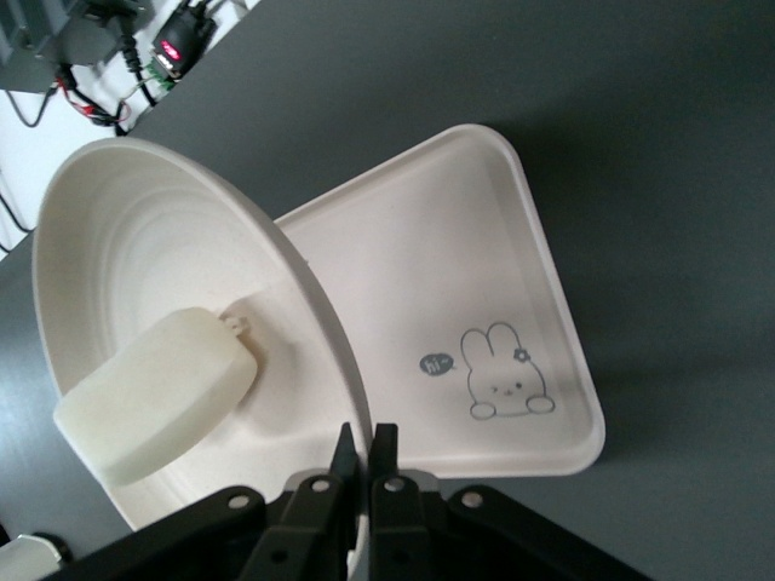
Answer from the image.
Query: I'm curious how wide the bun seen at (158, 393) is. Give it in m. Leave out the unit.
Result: 0.050
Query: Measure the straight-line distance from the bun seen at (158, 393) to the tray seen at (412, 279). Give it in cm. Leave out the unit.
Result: 18.0
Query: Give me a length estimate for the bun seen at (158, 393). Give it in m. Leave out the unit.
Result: 0.075
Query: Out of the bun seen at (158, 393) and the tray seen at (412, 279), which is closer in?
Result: bun
